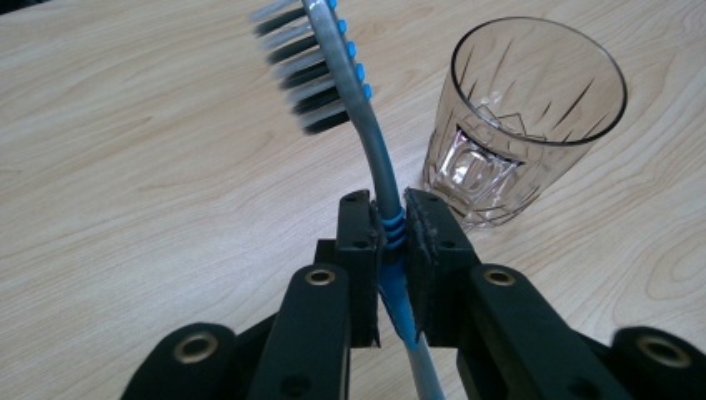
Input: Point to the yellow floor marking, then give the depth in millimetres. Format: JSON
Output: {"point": null, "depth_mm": null}
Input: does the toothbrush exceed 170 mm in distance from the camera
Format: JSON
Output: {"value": false}
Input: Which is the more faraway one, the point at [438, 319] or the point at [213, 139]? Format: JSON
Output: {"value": "point at [213, 139]"}
